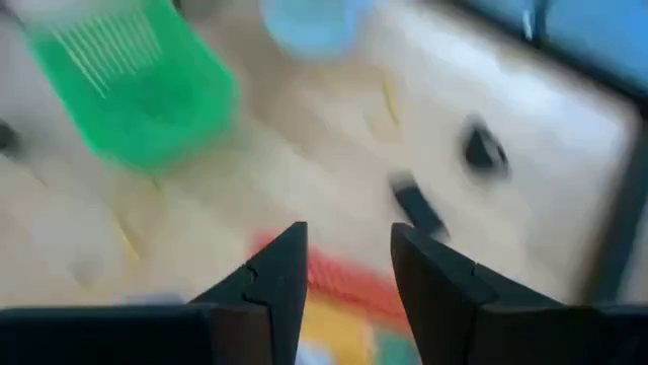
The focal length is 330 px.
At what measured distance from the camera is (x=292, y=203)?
282 mm

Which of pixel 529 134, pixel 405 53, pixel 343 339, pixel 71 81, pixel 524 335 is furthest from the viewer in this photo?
pixel 405 53

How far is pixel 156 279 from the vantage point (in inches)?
9.62

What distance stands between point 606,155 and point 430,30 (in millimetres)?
232

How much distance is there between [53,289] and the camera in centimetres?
23.6

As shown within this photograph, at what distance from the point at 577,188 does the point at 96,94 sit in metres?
0.469

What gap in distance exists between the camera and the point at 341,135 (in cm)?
31.9

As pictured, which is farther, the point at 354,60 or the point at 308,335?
the point at 354,60

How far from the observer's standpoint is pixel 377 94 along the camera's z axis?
34.6cm

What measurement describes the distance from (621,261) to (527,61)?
0.239 m

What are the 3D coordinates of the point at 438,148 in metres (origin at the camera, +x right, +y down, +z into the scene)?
(0.113, -0.031, 0.320)

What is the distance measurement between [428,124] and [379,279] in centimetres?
16.7

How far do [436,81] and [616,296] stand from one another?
0.248m

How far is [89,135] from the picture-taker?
23.3 centimetres

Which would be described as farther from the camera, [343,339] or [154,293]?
[154,293]

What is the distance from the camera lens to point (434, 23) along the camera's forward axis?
406 mm

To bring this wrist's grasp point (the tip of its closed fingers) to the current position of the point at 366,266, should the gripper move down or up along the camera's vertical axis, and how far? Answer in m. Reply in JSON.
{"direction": "down", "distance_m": 0.050}

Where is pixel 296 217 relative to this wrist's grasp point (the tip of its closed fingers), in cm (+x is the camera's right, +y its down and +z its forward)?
(-3.3, 1.3, 16.7)

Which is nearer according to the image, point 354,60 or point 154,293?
point 154,293

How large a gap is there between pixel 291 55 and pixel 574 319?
1.195 feet

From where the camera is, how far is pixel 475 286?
65 millimetres

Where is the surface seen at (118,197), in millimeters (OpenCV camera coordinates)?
(-169, 14, 272)

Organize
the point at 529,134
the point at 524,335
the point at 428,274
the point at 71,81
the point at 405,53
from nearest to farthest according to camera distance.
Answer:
1. the point at 524,335
2. the point at 428,274
3. the point at 71,81
4. the point at 529,134
5. the point at 405,53

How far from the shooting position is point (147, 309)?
35 millimetres

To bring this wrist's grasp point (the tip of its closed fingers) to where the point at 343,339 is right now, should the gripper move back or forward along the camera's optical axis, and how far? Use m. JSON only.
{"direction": "forward", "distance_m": 0.106}

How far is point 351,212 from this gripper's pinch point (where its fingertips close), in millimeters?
174

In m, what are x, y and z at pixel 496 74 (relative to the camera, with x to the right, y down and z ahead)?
(0.199, -0.120, 0.373)
